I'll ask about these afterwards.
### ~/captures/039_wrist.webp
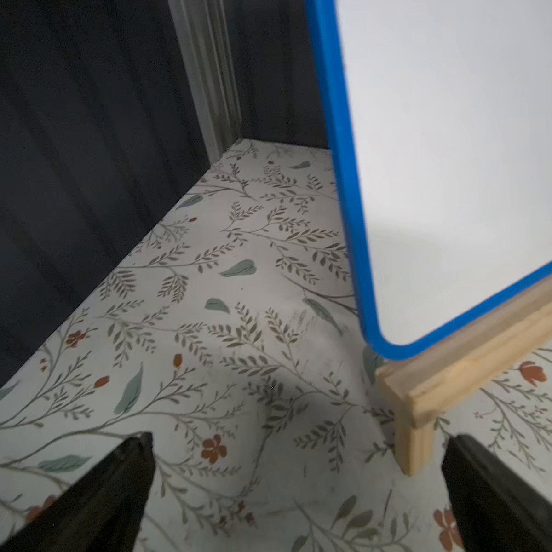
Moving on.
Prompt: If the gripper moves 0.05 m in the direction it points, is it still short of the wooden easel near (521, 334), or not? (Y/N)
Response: N.

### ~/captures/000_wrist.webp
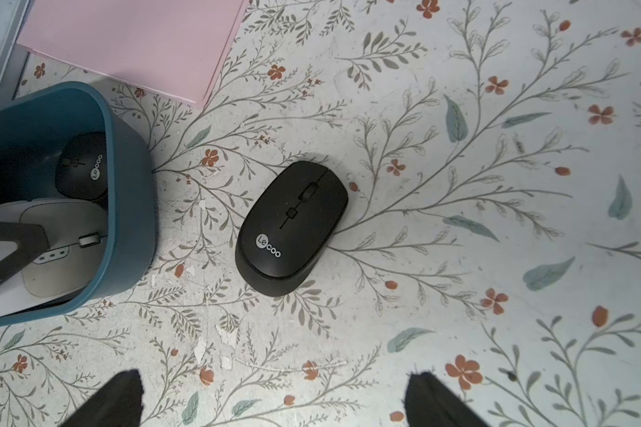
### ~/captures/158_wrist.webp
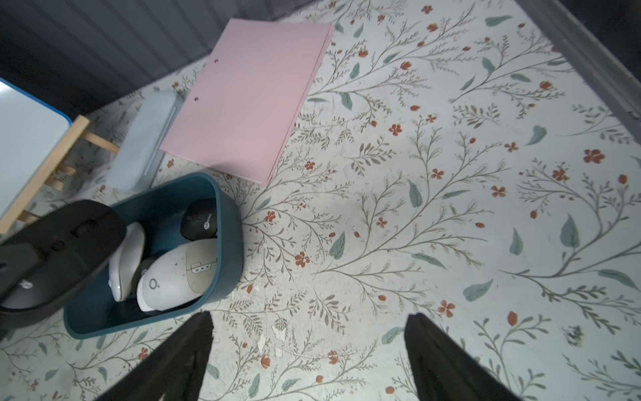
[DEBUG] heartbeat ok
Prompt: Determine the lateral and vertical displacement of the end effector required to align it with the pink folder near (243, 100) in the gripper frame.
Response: Left by 0.127 m, up by 0.049 m.

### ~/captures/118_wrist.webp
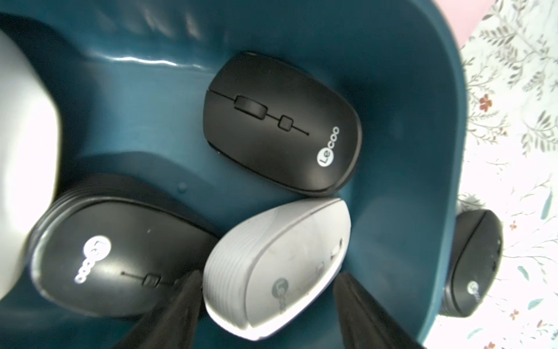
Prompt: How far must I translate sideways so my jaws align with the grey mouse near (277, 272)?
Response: Right by 0.003 m.

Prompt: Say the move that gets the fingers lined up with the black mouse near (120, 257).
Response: Left by 0.066 m, up by 0.018 m.

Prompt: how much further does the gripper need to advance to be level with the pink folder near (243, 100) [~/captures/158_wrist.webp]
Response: About 0.374 m.

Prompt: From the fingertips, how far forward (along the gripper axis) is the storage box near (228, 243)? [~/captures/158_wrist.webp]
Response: About 0.159 m.

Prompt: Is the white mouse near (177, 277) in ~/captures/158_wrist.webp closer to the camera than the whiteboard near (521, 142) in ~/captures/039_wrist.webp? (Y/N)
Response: N.

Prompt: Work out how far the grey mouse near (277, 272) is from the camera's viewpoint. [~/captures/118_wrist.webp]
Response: About 0.087 m.

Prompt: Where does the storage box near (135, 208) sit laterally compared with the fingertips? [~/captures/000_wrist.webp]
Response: Left by 0.109 m.

